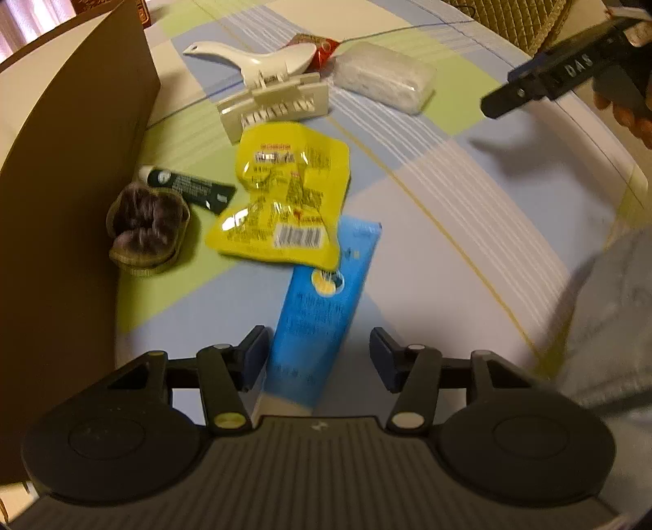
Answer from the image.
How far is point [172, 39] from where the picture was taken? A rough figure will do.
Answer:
292 millimeters
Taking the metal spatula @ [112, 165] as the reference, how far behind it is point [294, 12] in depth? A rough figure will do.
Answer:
not in view
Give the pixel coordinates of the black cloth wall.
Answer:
no black cloth wall in view
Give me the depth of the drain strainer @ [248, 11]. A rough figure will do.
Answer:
not in the image
